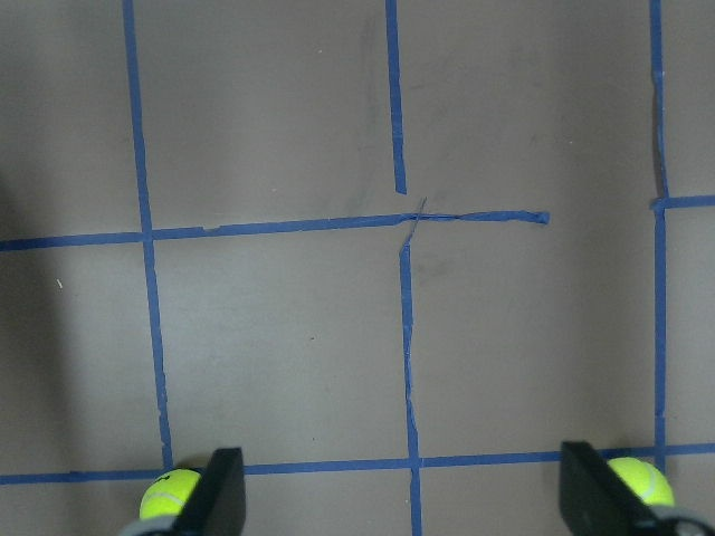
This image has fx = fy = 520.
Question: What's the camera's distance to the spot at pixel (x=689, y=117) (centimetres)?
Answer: I'd say 47.1 cm.

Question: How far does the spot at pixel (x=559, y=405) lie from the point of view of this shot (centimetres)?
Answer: Close to 50.1 cm.

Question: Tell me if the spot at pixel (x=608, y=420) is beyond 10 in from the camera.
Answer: Yep.

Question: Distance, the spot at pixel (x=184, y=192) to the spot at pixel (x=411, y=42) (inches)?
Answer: Roughly 9.9 in in a straight line.

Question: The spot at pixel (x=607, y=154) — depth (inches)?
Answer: Its depth is about 18.8 in.

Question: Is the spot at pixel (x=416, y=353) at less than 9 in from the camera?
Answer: Nope.

